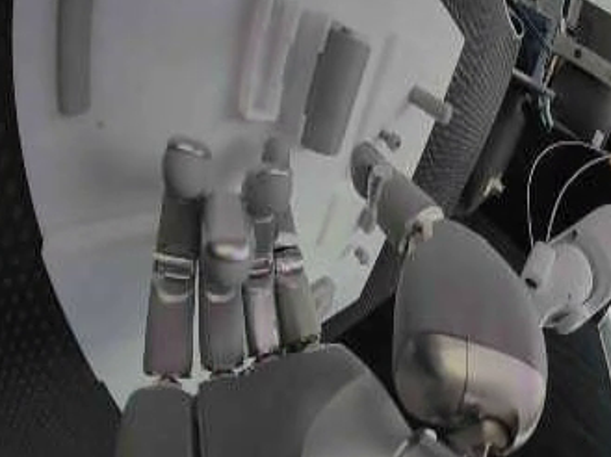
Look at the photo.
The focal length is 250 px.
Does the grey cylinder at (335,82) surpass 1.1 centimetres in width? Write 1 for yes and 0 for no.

1

